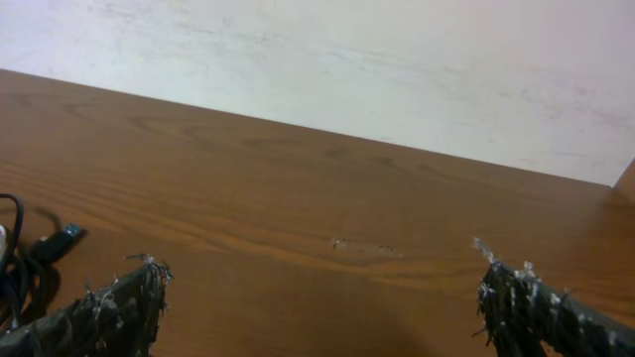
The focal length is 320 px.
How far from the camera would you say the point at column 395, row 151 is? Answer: around 599 mm
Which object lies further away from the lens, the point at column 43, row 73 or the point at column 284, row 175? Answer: the point at column 43, row 73
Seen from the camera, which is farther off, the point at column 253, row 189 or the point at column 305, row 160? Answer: the point at column 305, row 160
